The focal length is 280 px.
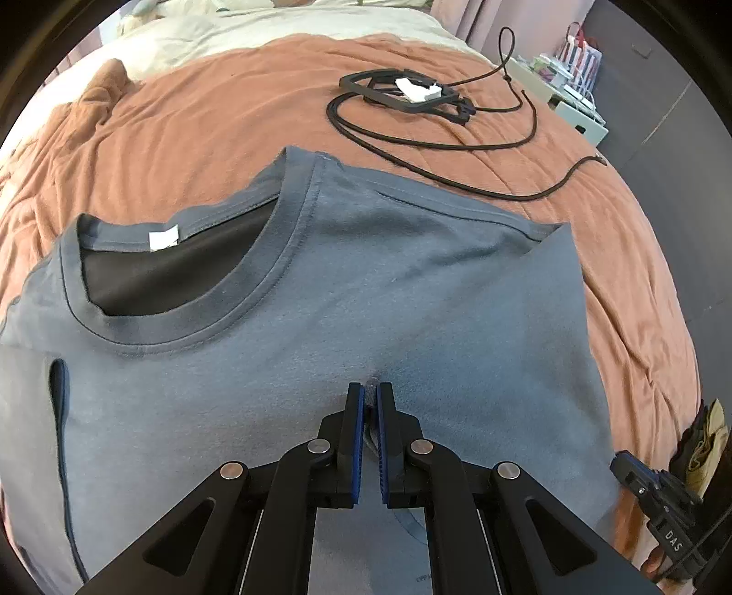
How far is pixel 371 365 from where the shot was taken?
13.8 cm

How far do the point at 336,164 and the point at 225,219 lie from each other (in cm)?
7.1

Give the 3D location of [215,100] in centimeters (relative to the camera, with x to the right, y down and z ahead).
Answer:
(-14.1, -20.3, 17.4)

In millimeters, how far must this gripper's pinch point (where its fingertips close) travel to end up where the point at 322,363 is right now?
25

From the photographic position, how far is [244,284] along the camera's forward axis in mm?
136

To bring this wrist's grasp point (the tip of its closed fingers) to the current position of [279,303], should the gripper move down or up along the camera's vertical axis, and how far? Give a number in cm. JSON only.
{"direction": "up", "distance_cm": 4.2}

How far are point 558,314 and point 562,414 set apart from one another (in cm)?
6.4

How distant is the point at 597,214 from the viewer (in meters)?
0.187

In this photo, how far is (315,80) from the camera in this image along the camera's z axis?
20.3 cm

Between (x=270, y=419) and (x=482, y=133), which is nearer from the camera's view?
(x=270, y=419)

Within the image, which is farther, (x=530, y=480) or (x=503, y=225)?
(x=503, y=225)

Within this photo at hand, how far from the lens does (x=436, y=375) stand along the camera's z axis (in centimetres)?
13.5

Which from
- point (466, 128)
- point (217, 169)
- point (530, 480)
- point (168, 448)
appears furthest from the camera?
point (466, 128)

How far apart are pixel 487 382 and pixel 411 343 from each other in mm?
46

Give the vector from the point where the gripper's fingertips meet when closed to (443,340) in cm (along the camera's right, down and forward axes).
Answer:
(4.0, -2.3, 1.2)

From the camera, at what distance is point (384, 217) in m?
0.150

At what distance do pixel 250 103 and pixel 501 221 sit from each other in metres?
0.228

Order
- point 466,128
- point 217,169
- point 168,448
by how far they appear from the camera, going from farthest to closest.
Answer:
point 466,128
point 217,169
point 168,448

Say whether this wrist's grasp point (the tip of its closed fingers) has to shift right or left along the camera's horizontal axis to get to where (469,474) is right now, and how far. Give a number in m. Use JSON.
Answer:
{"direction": "right", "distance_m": 0.029}

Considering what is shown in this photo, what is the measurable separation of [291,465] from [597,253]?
0.870 feet

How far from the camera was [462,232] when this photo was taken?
0.162m

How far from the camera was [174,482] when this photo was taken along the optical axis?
0.103 metres

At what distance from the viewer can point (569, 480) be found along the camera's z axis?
0.401 ft

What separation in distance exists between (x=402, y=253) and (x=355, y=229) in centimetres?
3.0

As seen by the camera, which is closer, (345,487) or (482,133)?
(345,487)

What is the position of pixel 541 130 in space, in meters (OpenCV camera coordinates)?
(0.203, -0.218, 0.226)

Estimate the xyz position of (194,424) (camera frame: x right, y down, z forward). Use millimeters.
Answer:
(-88, 54, 116)
